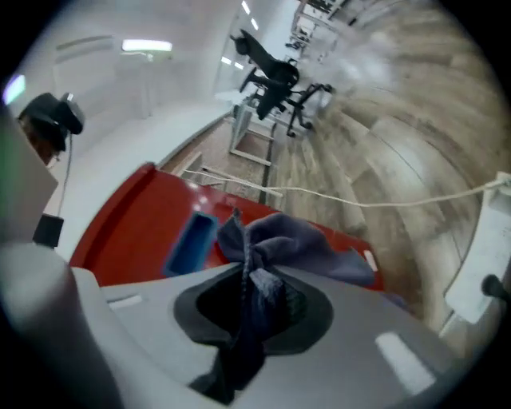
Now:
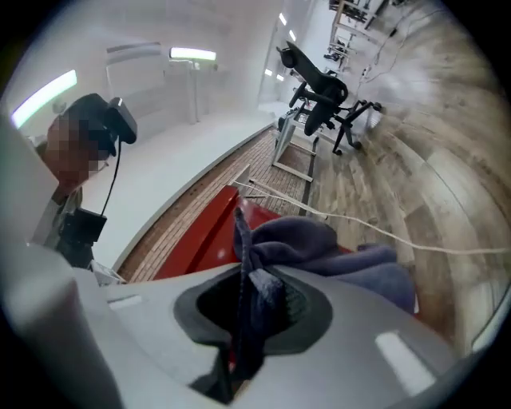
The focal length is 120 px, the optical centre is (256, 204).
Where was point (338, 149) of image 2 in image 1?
[292, 132]
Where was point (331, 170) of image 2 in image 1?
[286, 152]
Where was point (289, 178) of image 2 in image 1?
[248, 164]
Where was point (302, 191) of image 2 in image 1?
[261, 175]
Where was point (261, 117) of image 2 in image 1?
[217, 106]
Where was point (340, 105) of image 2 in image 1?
[292, 89]
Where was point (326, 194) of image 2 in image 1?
[282, 174]
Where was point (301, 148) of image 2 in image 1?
[259, 134]
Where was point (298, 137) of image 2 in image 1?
[255, 124]
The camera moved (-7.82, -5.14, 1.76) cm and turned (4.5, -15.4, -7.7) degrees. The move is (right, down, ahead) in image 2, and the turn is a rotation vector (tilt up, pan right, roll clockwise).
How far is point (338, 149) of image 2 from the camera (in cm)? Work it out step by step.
Same point in image 1: (292, 132)
Lens distortion: too large to triangulate
Depth by eye: about 111.9 cm
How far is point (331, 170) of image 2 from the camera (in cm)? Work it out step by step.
Same point in image 1: (286, 152)
Lens distortion: too large to triangulate
Depth by eye: about 121.7 cm
